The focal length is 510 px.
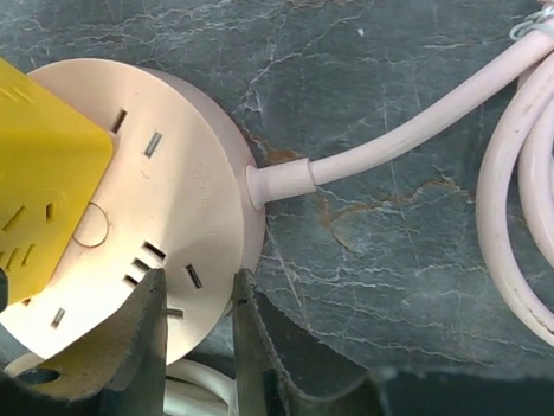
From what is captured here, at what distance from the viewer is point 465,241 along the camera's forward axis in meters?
0.161

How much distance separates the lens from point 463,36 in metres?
0.156

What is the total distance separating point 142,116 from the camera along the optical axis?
144 mm

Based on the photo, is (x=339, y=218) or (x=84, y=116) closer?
(x=84, y=116)

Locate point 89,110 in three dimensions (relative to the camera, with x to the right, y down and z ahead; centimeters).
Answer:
(-5.6, -2.9, 14.6)

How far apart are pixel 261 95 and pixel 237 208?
4.6 centimetres

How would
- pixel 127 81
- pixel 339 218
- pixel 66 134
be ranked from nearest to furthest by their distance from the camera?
pixel 66 134
pixel 127 81
pixel 339 218

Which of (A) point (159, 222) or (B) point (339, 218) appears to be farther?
(B) point (339, 218)

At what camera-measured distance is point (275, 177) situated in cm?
15.7

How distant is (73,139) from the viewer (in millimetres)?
126

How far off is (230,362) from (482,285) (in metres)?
0.085

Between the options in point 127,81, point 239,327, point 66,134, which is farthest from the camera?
point 127,81

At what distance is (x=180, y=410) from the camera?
168mm

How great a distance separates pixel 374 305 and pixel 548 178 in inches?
2.37

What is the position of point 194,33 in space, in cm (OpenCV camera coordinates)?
(-2.8, -5.9, 17.2)

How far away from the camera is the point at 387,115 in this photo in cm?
16.2

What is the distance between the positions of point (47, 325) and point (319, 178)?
9.8 centimetres

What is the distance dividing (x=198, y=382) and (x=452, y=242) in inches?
3.75

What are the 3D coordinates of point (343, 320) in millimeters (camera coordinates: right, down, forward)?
(21, 37, 170)

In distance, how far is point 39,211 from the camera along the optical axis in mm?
126

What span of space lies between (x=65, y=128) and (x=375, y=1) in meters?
0.099

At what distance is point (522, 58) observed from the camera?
139mm

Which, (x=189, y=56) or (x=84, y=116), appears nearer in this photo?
(x=84, y=116)
